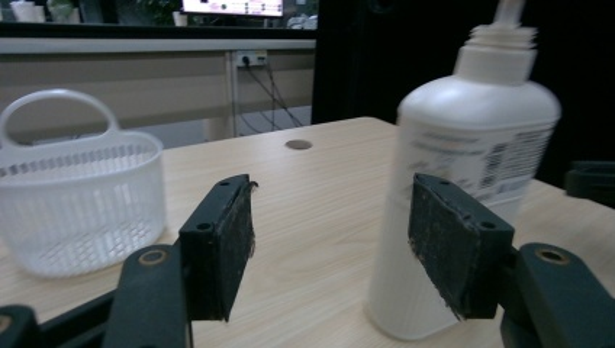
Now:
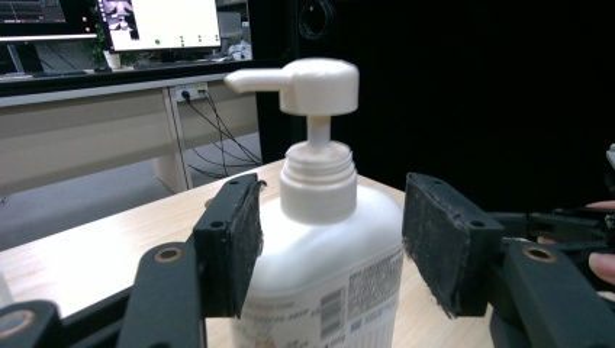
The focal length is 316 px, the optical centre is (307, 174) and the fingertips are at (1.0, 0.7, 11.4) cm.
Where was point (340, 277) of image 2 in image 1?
[512, 130]
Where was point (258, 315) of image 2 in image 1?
[445, 148]
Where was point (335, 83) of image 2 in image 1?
out of view
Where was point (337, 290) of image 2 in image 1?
[506, 143]
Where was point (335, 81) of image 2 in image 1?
out of view
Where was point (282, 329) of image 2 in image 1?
[458, 162]
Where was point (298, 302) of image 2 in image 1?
[481, 140]
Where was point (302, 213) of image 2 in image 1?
[486, 75]
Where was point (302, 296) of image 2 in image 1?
[486, 135]
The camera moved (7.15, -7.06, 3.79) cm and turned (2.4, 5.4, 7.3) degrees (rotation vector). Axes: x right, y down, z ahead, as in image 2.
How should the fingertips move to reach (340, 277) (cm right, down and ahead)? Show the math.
Same point in image 1: (512, 130)
Lens distortion: small
With the camera's turn undone = (512, 130) rotated by (-2.4, -5.4, -7.3) degrees = (465, 123)
Shift in y = 123 - 277 = -154 px
Pixels from centre = 123 - 174 = -51 px
Depth = (focal length · move down - pixels from centre · move ahead) / shift = (316 · (-7.06) - (-51) · 3.79) / (-154) = (-2230.96 - (-193.29)) / (-154) = -2037.67 / (-154) = 13.2 cm
Right of the camera = (x - centre x) · depth / focal length = (340 - 307) · 13.2 / 316 = 1.4 cm
Down from the camera = (y - centre y) · depth / focal length = (277 - 174) · 13.2 / 316 = 4.3 cm
Offset = (right, down, depth) - fingertips = (1.4, 4.3, 13.2) - (1.0, 0.7, 11.4) = (0.4, 3.6, 1.8) cm
Would the fingertips close on that exact spot? no
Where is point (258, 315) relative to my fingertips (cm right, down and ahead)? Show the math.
Same point in image 1: (445, 148)
Lens distortion: small
With the camera's turn undone = (445, 148) rotated by (-2.4, -5.4, -7.3) degrees = (407, 147)
Shift in y = 147 - 315 = -168 px
Pixels from centre = 147 - 174 = -27 px
Depth = (focal length · move down - pixels from centre · move ahead) / shift = (316 · (-7.06) - (-27) · 3.79) / (-168) = (-2230.96 - (-102.33)) / (-168) = -2128.63 / (-168) = 12.7 cm
Right of the camera = (x - centre x) · depth / focal length = (258 - 307) · 12.7 / 316 = -2.0 cm
Down from the camera = (y - centre y) · depth / focal length = (315 - 174) · 12.7 / 316 = 5.7 cm
Offset = (right, down, depth) - fingertips = (-2.0, 5.7, 12.7) - (1.0, 0.7, 11.4) = (-3.0, 5.0, 1.3) cm
Would the fingertips close on that exact spot? no
